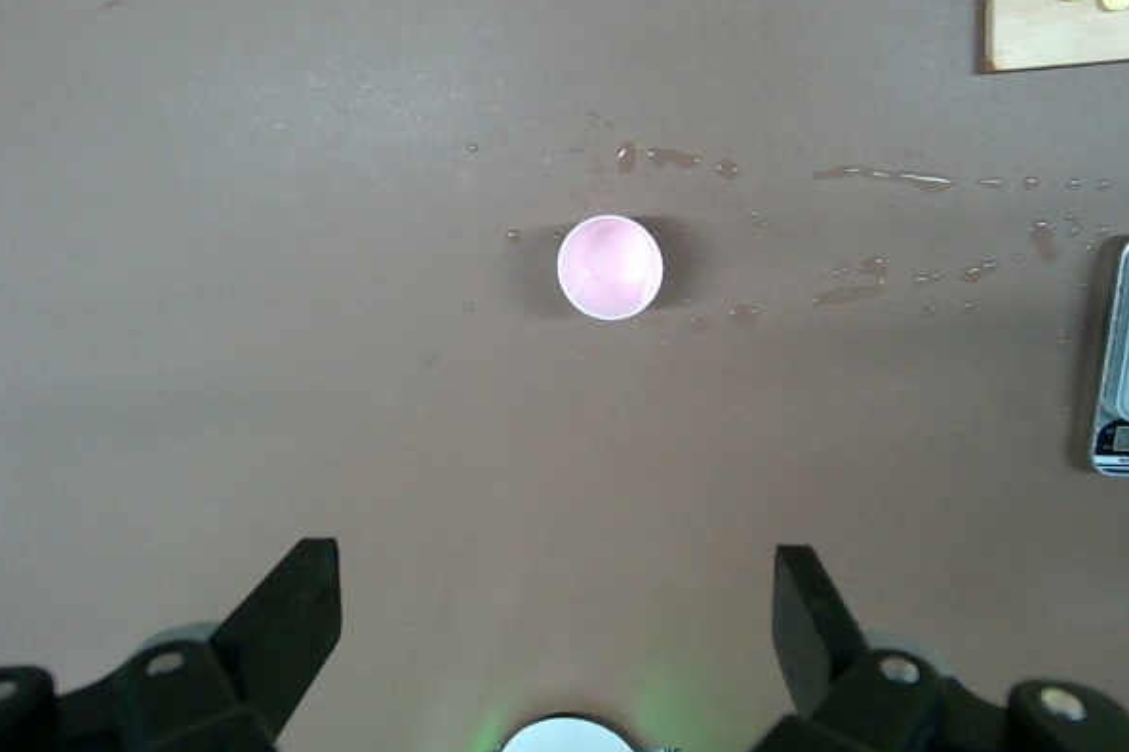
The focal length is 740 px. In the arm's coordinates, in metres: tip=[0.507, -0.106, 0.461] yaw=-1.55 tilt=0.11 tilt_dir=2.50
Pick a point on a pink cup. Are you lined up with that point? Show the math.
Pink cup: at (610, 267)
Going straight down, the gripper lands at: (627, 299)
Offset right in the picture ~ -0.013 m
Offset up in the picture ~ 0.022 m
Picture right, in the arm's axes = (cos(yaw), sin(yaw)) = (cos(-1.55), sin(-1.55)) = (0.021, -1.000)
Picture up, in the arm's axes = (-sin(yaw), cos(yaw)) = (1.000, 0.021)
Move = offset right * picture right + offset up * picture up = -0.013 * (0.021, -1.000) + 0.022 * (1.000, 0.021) = (0.022, 0.013) m
Goal = tip + move = (0.507, -0.106) + (0.022, 0.013) = (0.529, -0.093) m
Distance to move = sqrt(0.022**2 + 0.013**2) = 0.026 m
Lined up (within 0.02 m)? 0.026 >= 0.02, so no
